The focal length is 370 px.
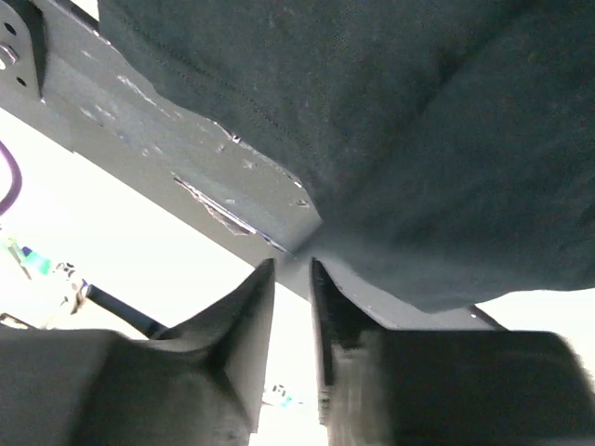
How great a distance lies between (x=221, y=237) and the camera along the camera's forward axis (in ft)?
0.90

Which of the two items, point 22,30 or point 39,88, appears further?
point 39,88

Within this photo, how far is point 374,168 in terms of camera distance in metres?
0.16

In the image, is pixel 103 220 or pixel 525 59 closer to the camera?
pixel 525 59

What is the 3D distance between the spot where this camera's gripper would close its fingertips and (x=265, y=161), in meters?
0.07

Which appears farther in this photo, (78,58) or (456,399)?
(78,58)

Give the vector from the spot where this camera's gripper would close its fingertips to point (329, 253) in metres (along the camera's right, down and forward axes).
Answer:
(0.021, 0.002, 0.087)

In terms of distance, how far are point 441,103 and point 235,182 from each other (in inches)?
4.97

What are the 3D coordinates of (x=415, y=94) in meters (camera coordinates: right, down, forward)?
(0.040, -0.046, 0.131)

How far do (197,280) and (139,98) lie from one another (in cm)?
22.7

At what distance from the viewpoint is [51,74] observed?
205 mm

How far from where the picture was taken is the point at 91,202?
32.6cm

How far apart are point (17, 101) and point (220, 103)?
0.17 metres

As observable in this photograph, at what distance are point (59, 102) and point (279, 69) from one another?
0.16m

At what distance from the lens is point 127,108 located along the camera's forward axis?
0.660 feet

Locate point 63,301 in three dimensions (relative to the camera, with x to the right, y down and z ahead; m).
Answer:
(-0.504, 0.168, 0.754)

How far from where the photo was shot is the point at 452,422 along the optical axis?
0.094 ft

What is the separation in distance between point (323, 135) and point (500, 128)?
0.07 metres

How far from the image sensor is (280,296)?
324mm

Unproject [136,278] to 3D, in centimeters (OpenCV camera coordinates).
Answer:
(-22.1, 7.5, 47.7)

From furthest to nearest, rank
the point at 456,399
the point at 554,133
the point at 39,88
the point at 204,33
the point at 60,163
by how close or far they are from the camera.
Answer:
the point at 60,163 > the point at 39,88 > the point at 204,33 > the point at 554,133 > the point at 456,399

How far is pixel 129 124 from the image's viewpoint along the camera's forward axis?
211 mm

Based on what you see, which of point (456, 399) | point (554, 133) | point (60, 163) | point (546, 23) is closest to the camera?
point (456, 399)

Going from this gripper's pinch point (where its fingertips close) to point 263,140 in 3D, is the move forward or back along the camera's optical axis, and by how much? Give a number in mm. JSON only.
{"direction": "forward", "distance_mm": 26}

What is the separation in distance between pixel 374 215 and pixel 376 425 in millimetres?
165

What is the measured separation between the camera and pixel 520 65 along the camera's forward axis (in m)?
0.11

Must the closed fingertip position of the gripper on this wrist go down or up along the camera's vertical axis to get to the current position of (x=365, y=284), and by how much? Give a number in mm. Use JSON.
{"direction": "down", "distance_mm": 25}
